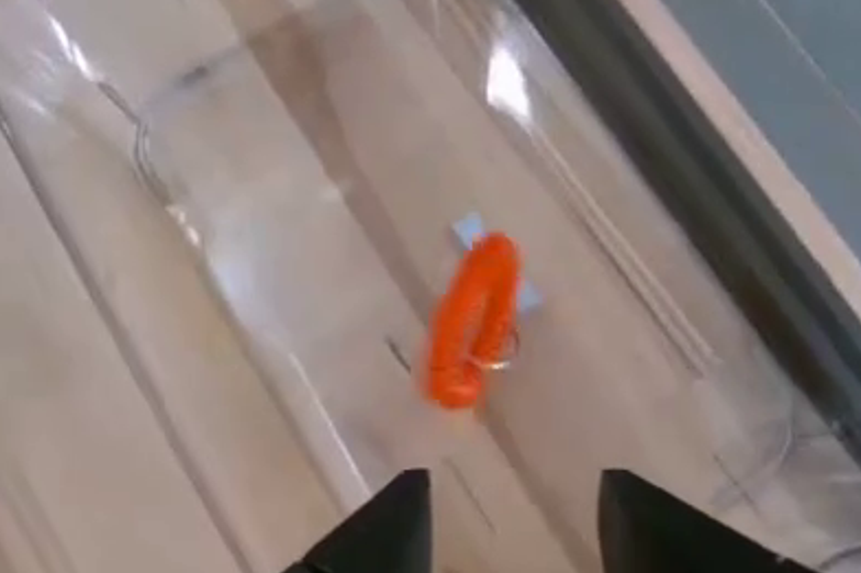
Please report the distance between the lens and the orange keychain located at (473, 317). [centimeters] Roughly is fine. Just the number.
23
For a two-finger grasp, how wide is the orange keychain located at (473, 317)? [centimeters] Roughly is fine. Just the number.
3
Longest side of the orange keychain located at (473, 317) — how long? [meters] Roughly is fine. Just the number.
0.06
